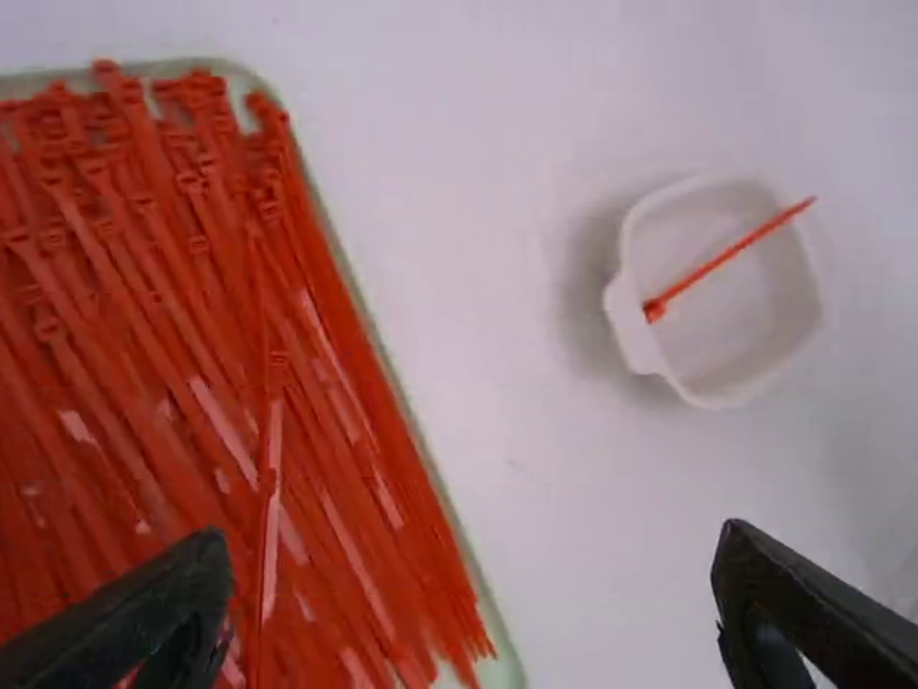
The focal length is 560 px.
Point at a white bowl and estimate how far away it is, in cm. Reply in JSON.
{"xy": [735, 329], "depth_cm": 42.4}
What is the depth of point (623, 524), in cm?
35.0
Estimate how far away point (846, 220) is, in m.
0.526
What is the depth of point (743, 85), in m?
0.486
